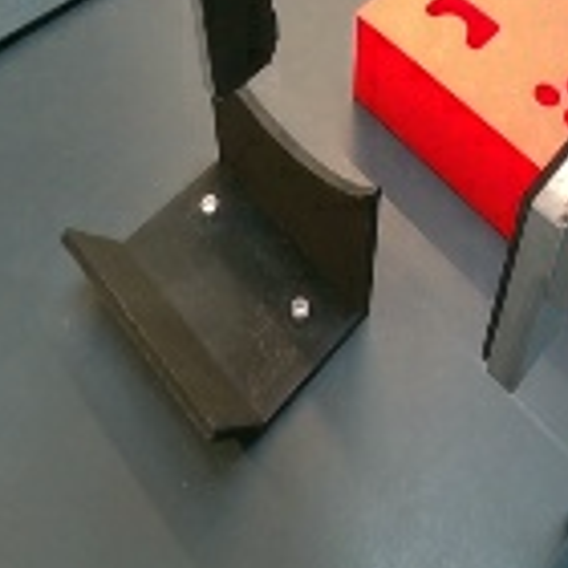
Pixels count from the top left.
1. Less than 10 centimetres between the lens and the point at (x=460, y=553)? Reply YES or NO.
NO
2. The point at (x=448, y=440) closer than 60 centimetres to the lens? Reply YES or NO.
YES
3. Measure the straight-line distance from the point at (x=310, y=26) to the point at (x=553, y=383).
25.4 centimetres
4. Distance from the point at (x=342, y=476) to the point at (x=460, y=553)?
6.0 centimetres
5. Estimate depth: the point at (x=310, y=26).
45.4 centimetres
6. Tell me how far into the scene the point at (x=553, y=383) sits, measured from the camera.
31.8 centimetres
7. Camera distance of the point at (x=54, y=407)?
32.5 centimetres
